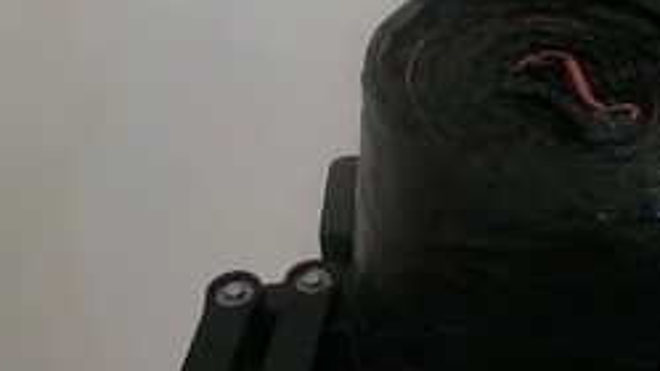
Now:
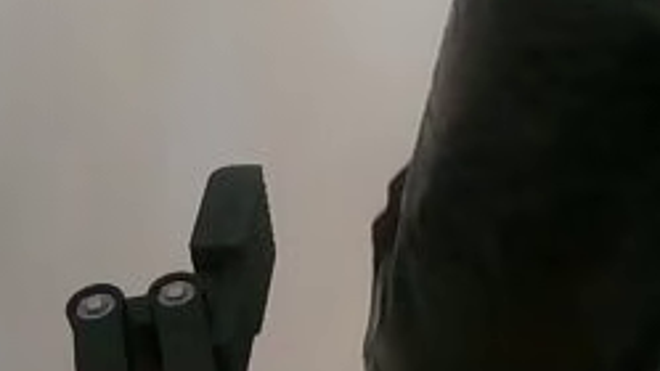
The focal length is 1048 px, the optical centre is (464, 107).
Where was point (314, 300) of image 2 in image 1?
hidden
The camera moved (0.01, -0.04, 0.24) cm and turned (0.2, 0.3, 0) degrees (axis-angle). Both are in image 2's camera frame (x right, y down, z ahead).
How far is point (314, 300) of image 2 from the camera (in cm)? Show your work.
In image 1: hidden, so can't triangulate
Estimated depth: about 36.0 cm
